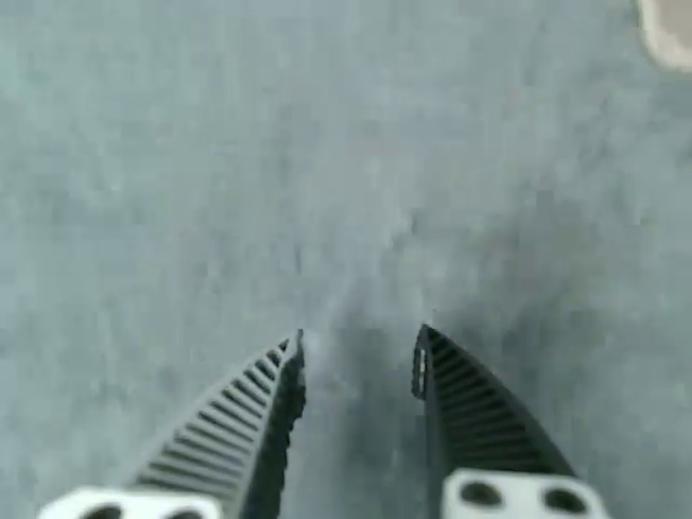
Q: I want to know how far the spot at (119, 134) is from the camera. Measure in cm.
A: 21.1 centimeters
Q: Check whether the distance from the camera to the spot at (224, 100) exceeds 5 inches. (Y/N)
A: Y
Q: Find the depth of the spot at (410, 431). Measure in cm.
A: 15.9 centimeters
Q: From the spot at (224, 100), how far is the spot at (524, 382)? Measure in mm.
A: 169 millimeters
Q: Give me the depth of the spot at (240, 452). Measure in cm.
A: 8.6 centimeters
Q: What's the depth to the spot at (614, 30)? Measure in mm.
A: 228 millimeters
